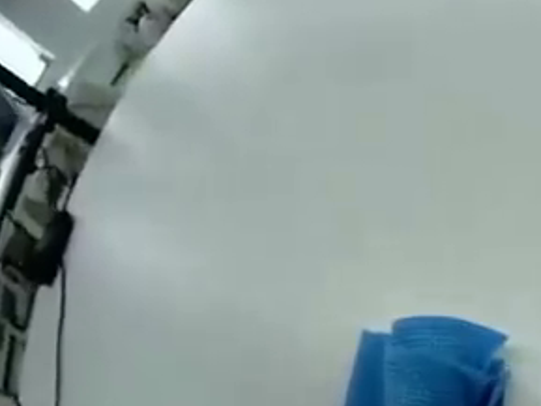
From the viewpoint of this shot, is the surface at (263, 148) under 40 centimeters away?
yes
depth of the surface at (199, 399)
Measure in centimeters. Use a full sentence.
The z-distance from the camera to the surface at (199, 399) is 20.0 centimeters.
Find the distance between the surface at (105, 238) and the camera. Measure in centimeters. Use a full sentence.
The surface at (105, 238) sits 38.0 centimeters from the camera.
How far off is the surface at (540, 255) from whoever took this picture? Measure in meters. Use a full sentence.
The distance from the camera to the surface at (540, 255) is 0.118 meters.
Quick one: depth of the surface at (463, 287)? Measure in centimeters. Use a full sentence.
Looking through the camera, the surface at (463, 287) is about 13.4 centimeters away.
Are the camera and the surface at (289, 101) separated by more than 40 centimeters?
no
